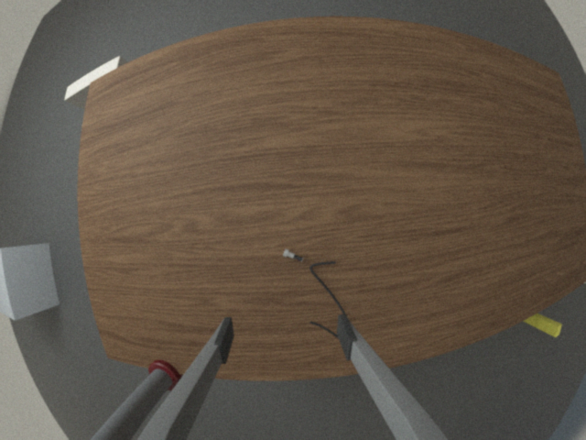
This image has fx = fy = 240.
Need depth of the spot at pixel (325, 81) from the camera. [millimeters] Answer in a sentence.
By my estimate, the spot at pixel (325, 81) is 437 mm from the camera.
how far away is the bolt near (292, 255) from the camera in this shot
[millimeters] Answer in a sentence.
The z-distance from the camera to the bolt near (292, 255) is 433 mm.
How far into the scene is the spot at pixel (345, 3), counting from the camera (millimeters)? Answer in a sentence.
Measured from the camera, the spot at pixel (345, 3) is 1233 mm away.
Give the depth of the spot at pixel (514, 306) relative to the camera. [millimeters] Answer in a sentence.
The spot at pixel (514, 306) lies at roughly 421 mm from the camera.
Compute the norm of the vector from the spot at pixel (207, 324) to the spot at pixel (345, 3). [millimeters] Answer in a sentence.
As the crow flies, the spot at pixel (207, 324) to the spot at pixel (345, 3) is 2066 mm.
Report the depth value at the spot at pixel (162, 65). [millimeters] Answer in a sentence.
The z-distance from the camera to the spot at pixel (162, 65) is 454 mm.
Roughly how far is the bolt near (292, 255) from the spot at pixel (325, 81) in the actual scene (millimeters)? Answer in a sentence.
A string stretched from the bolt near (292, 255) to the spot at pixel (325, 81) would measure 358 mm.
